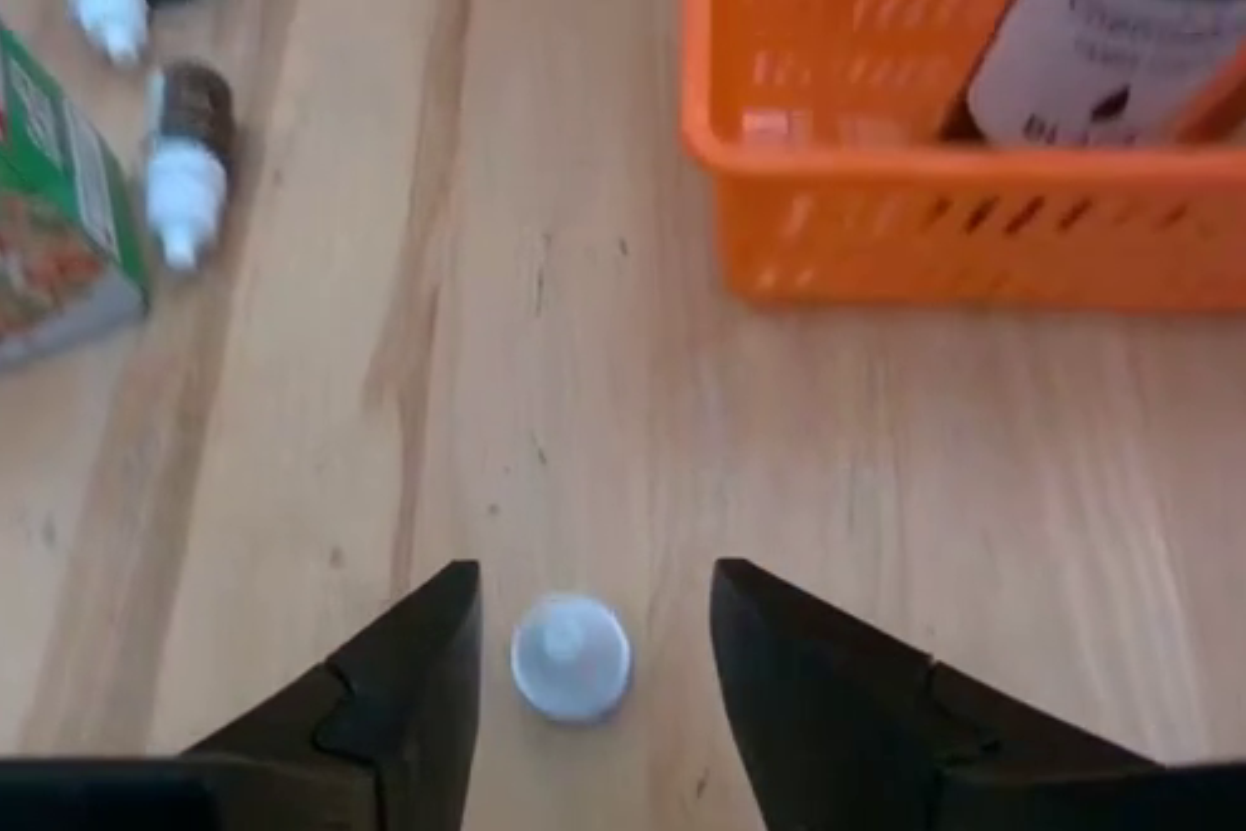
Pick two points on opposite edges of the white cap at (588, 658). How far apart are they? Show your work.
Actual size: about 1.8 cm
Edges: (512, 658), (630, 658)
Size in pixels = 630 - 512 = 118 px
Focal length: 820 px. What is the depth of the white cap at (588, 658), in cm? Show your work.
Distance = focal length * actual size / size in pixels = 820 * 1.8 / 118 = 12.5 cm
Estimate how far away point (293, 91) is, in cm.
20.4
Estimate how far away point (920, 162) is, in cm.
11.1
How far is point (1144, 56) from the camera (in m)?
0.121
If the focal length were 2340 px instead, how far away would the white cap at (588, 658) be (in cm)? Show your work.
Distance = focal length * actual size / size in pixels = 2340 * 1.8 / 118 = 35.7 cm
